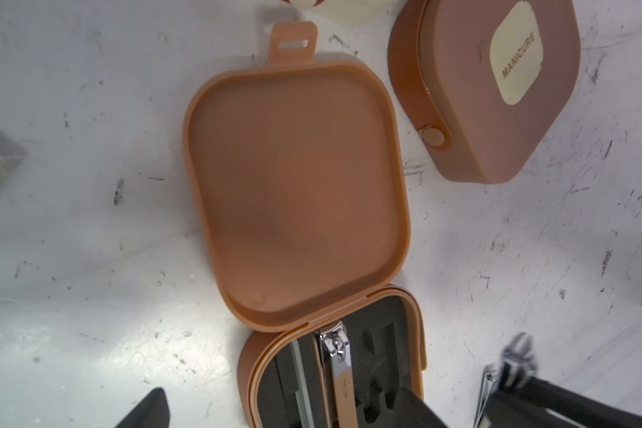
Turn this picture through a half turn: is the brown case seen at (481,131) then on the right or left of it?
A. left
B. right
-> A. left
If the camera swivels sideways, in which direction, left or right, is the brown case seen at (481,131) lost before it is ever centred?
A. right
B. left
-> B. left
